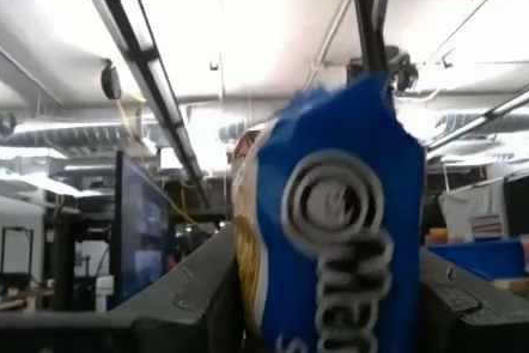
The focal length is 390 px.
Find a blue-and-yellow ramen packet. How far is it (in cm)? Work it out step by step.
Position in the image: (329, 183)
Edge pixels: (235, 230), (418, 230)
Size in the image = 418 − 235 = 183 px
Physical size ≈ 3.4 cm
Distance = focal length × physical size / size in the image = 390 × 3.4 / 183 = 7.2 cm
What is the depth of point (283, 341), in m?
0.070
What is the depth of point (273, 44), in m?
3.672
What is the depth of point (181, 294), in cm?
6.5
